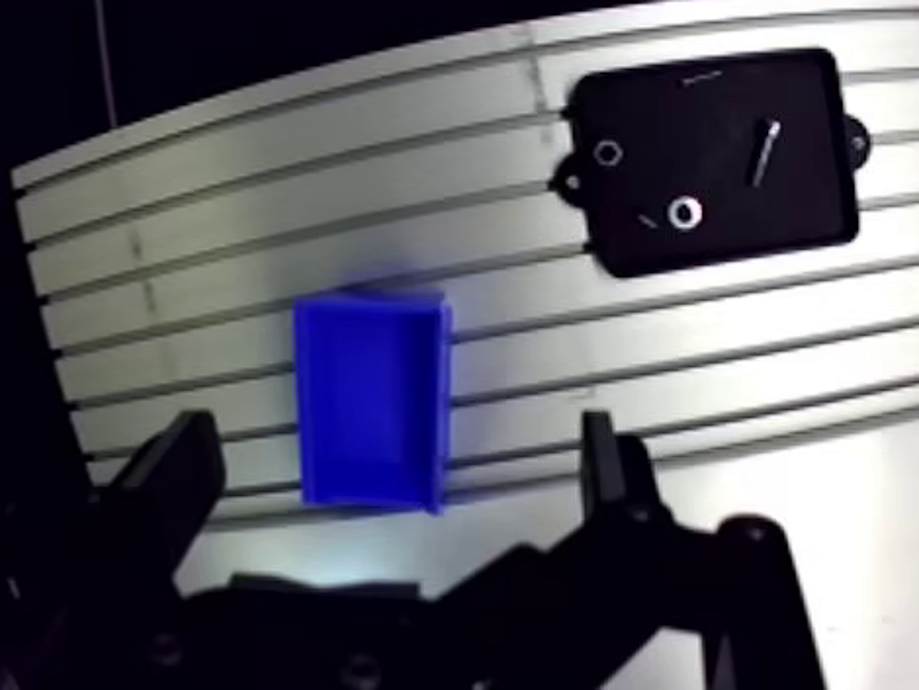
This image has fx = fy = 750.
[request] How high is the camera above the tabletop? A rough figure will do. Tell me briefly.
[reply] The camera is at 55 cm.
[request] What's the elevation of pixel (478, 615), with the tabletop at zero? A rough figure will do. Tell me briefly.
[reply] Its height is 47 cm.
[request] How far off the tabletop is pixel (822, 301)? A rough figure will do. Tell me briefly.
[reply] Its height is 0 cm.
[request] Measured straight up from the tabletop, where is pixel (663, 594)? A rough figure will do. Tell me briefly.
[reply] Its height is 44 cm.
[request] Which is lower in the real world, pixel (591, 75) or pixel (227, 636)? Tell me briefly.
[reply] It's pixel (591, 75).
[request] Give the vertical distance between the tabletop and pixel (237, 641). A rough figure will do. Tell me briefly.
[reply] It's 47 cm up.
